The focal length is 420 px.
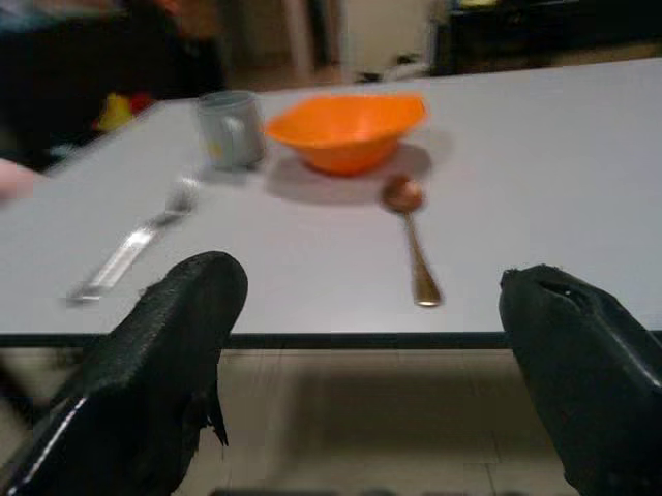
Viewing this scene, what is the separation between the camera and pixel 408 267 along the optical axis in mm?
334

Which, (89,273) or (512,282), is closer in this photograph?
(512,282)

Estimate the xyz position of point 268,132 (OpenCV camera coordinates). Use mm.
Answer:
(-72, -125, 461)

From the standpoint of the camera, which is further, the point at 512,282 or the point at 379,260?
the point at 379,260

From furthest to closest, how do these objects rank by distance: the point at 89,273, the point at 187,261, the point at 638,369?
the point at 89,273, the point at 187,261, the point at 638,369

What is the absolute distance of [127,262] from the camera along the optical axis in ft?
1.244

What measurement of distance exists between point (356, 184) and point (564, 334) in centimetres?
39.8

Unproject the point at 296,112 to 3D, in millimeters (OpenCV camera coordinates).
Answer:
(-48, -170, 531)

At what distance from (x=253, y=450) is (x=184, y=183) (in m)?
0.689

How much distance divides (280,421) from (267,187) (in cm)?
71.1

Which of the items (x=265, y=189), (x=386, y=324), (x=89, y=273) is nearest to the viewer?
(x=386, y=324)

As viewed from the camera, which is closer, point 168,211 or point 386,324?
point 386,324

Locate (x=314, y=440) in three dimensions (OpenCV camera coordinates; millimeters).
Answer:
(-44, 434, 943)

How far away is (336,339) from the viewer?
0.286 m

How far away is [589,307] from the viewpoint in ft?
0.237

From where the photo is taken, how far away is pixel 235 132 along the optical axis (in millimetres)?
489

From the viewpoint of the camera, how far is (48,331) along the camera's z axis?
314mm

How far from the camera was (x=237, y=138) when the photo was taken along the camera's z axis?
494 millimetres

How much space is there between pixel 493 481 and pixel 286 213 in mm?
731

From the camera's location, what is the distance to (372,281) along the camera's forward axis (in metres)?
0.325

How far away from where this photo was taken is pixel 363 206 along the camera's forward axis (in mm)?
423

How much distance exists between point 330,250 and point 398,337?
0.113 meters

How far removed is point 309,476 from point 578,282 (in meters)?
0.936
